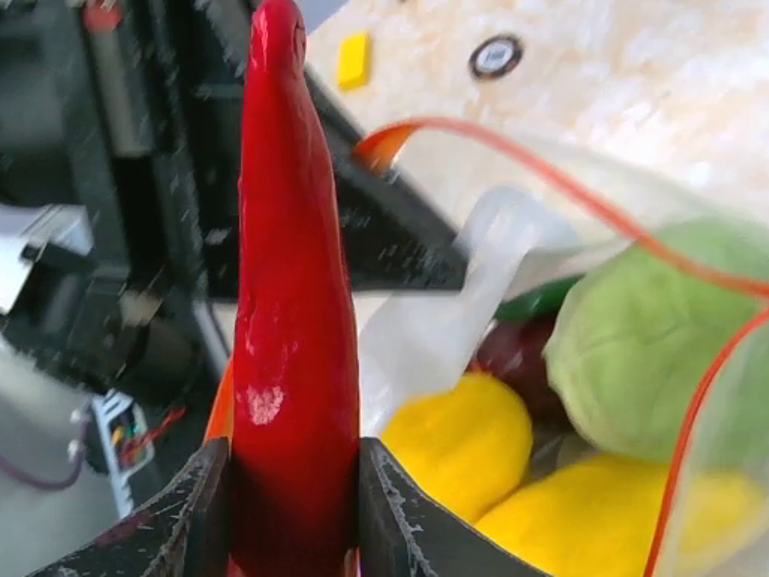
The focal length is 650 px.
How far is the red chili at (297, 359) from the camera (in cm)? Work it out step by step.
True size ≈ 2.4 cm
Opposite edges: (232, 357), (356, 362)
Size in pixels = √((356 − 232)² + (362 − 357)²) = 124 px
Distance from the camera = focal length × true size / size in pixels = 650 × 2.4 / 124 = 12.6 cm
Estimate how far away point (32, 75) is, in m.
0.165
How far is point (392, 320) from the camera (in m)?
0.216
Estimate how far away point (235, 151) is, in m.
0.175
